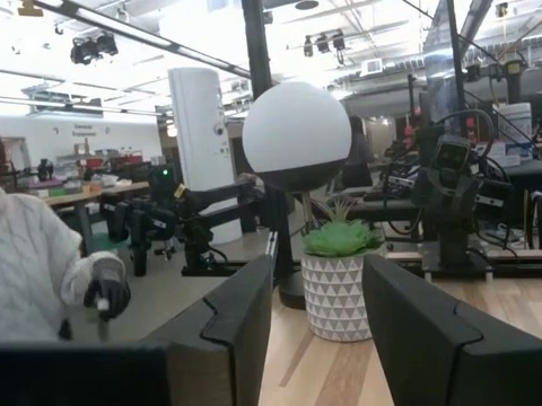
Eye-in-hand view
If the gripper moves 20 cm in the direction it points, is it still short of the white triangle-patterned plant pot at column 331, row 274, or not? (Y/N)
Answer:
Y
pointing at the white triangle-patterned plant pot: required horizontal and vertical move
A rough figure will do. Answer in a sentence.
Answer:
Correction is 5 cm right and 22 cm down.
